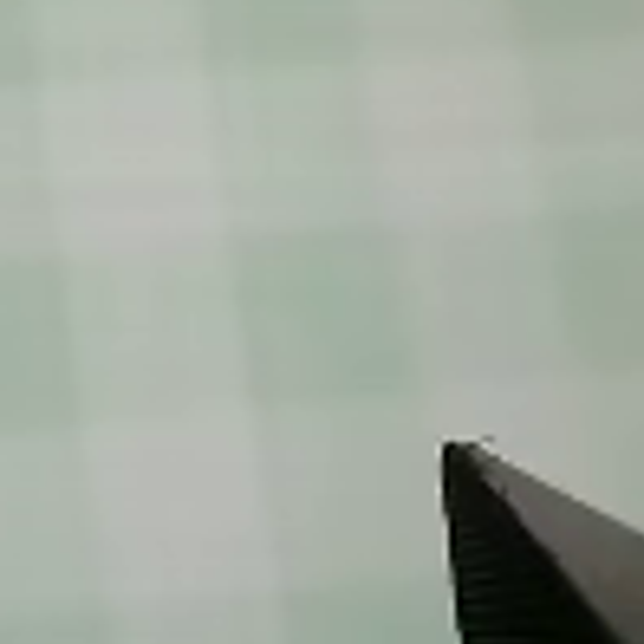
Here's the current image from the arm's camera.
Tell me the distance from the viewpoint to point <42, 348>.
Maybe 0.337 metres.

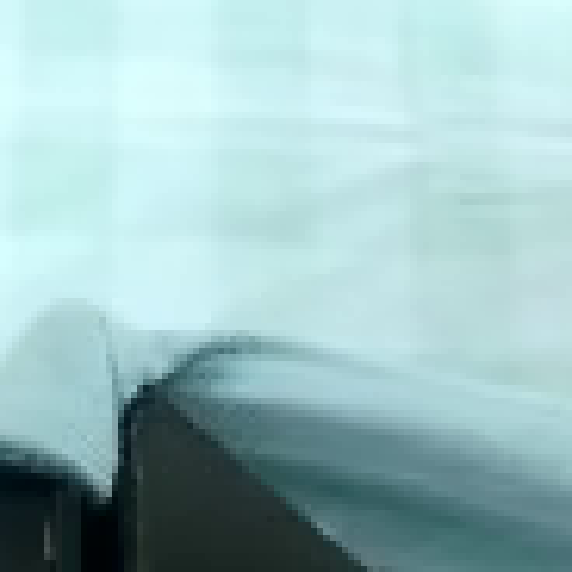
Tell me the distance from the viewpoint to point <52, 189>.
Maybe 0.558 metres.

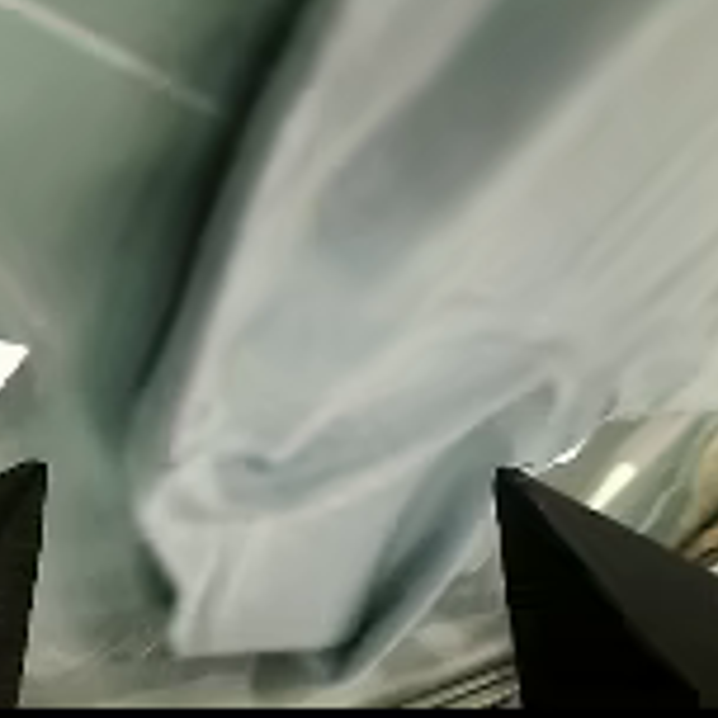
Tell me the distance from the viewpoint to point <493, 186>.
Maybe 0.240 metres.

